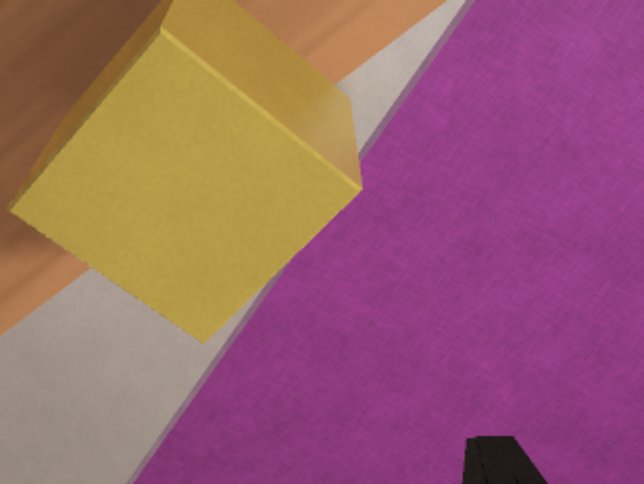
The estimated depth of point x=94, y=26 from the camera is 14.1cm.
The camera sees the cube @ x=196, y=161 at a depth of 11.6cm.
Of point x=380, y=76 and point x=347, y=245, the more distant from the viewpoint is point x=347, y=245.
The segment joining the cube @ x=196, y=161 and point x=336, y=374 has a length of 93.9cm.
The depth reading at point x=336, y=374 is 104.1cm.
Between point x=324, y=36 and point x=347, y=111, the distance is 1.4cm.
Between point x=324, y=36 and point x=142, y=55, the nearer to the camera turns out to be point x=142, y=55.
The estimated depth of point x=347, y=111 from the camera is 14.1cm.
